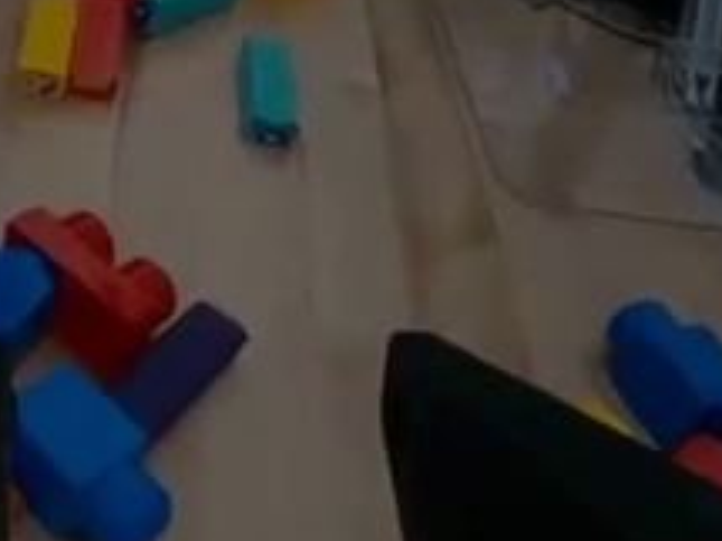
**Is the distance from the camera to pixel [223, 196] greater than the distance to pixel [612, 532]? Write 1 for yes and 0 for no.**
1

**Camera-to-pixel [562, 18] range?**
0.732m

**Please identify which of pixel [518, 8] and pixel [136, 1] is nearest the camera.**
pixel [136, 1]

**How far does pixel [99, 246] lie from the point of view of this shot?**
0.406m

